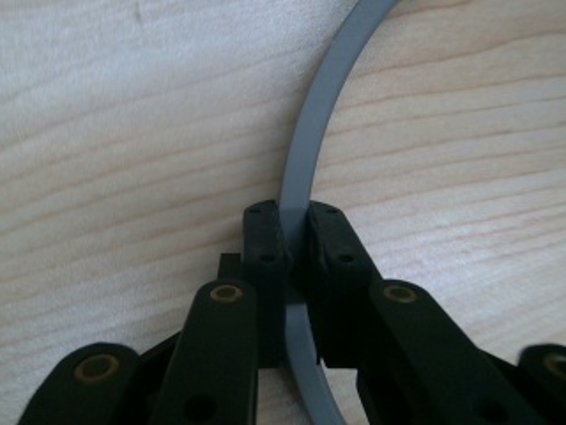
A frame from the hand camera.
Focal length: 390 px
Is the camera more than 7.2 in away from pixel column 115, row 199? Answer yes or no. No
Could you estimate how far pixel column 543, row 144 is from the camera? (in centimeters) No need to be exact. About 13 cm
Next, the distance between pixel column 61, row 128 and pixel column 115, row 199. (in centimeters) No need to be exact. About 2 cm
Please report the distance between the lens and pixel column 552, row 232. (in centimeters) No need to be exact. About 14 cm
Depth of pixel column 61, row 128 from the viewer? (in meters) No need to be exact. About 0.10 m
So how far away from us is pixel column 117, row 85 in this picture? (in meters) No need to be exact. About 0.10 m
